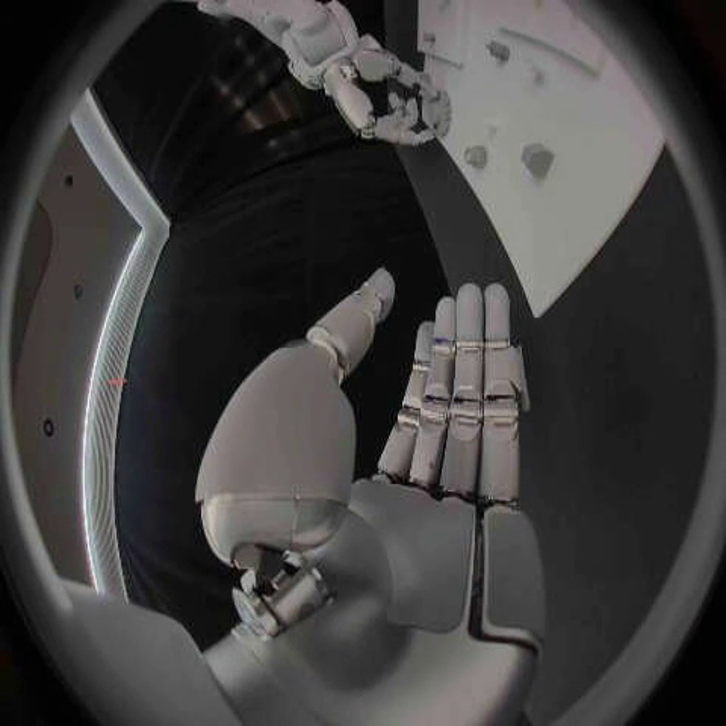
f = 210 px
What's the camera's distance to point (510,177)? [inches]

It's roughly 5.6in from the lens.

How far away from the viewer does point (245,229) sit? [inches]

Roughly 39.7in from the viewpoint.

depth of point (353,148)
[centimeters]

Roughly 126.7cm from the viewpoint.

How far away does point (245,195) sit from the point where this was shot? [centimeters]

The depth is 114.3cm.

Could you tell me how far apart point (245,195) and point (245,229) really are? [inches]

Straight line: 14.8in.

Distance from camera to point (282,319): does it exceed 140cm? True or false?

false

